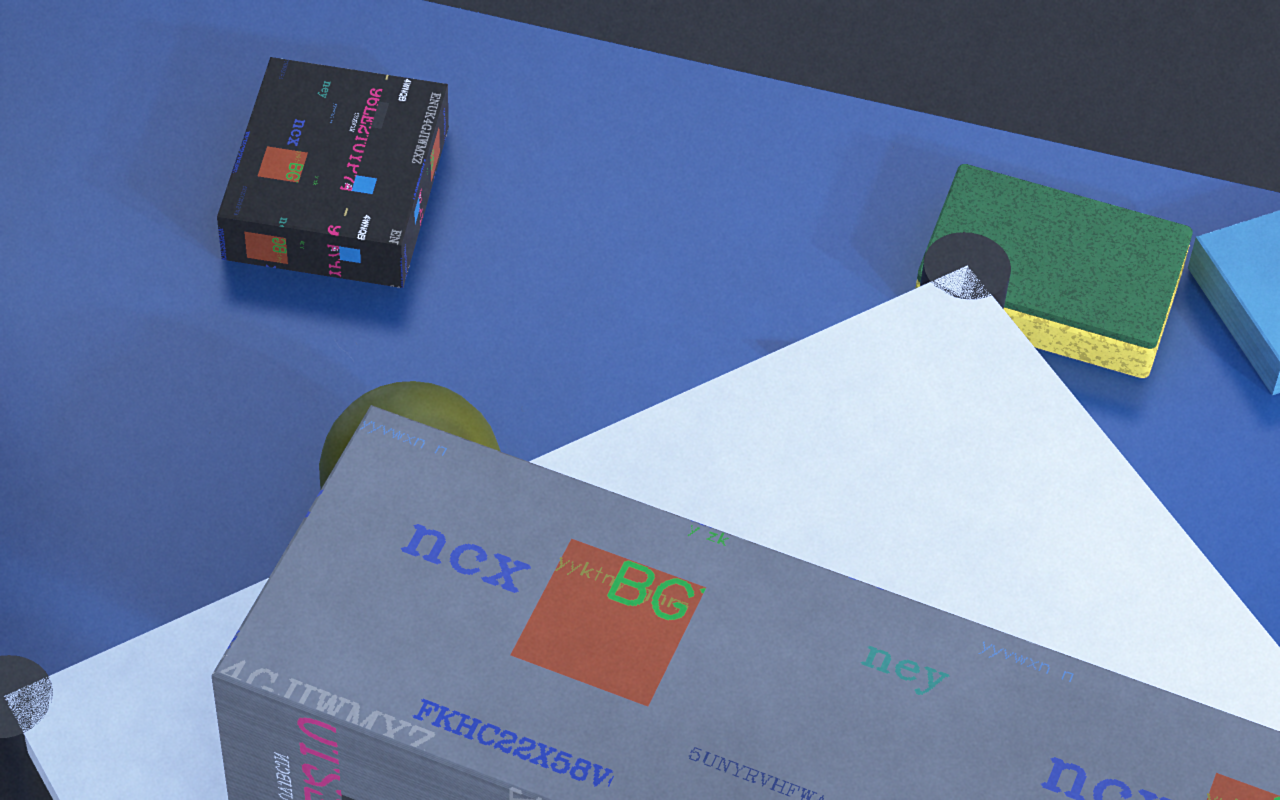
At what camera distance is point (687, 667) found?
1.991 ft

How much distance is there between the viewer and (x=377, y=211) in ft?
4.126

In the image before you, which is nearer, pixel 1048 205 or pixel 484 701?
pixel 484 701

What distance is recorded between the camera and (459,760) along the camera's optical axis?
0.593 metres

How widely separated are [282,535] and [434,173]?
18.2 centimetres

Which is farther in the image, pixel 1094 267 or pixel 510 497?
pixel 1094 267

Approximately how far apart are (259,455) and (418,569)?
0.610 metres

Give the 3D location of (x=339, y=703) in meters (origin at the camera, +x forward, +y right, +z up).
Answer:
(0.600, -0.056, -0.056)

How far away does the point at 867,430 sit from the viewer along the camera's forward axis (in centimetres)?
73.7

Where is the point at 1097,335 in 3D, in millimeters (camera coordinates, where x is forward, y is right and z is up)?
(1244, 176, 25)

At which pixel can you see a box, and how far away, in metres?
(334, 172), 1.269 metres

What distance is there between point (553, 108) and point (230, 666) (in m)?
0.747

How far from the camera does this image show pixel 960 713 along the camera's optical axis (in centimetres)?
60.3

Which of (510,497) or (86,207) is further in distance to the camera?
(86,207)

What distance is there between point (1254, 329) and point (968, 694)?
672 millimetres

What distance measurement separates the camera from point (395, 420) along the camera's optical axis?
63.9 centimetres

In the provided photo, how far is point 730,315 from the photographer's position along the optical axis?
4.159 ft

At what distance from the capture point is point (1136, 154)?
218.0 cm
